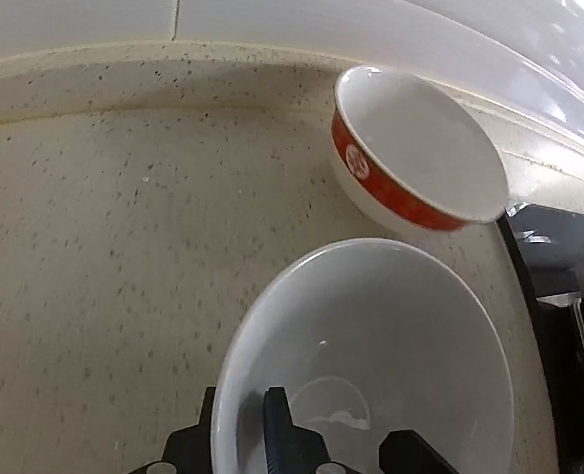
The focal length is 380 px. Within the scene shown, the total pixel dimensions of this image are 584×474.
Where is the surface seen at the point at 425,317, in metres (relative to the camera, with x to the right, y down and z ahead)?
(0.046, 0.026, 0.122)

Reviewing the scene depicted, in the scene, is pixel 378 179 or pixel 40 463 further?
pixel 378 179

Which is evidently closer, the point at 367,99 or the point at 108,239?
the point at 108,239

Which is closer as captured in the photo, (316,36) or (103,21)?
(103,21)

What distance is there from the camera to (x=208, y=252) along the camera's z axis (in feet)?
0.588

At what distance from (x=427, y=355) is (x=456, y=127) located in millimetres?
148

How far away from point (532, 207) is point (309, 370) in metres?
0.276

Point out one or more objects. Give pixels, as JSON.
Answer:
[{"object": "plain white bowl", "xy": [379, 343]}]

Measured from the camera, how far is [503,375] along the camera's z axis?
0.342ft

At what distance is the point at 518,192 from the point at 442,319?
0.819 feet

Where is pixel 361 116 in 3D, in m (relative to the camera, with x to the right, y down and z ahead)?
(0.040, -0.069, 0.207)

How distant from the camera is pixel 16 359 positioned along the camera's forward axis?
12.5 cm

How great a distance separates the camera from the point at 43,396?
0.400 ft

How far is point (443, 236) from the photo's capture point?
0.239 metres

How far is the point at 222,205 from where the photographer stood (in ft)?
0.640

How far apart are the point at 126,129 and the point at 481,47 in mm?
258

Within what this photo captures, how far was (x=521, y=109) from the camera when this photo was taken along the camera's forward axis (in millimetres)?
308

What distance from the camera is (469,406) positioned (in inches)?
4.25
